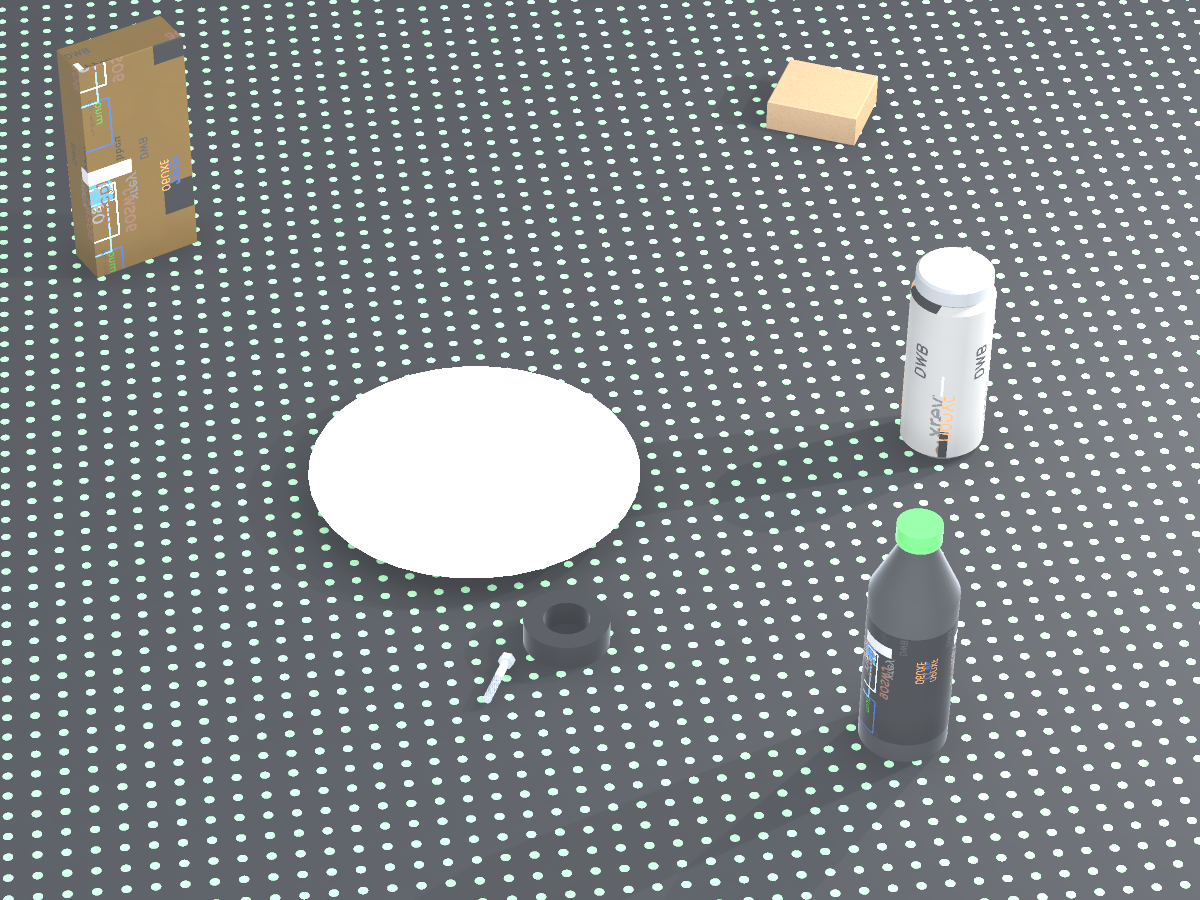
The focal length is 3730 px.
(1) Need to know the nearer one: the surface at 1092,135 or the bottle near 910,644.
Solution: bottle near 910,644
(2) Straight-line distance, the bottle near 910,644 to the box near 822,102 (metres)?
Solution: 0.74
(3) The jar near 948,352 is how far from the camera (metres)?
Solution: 2.63
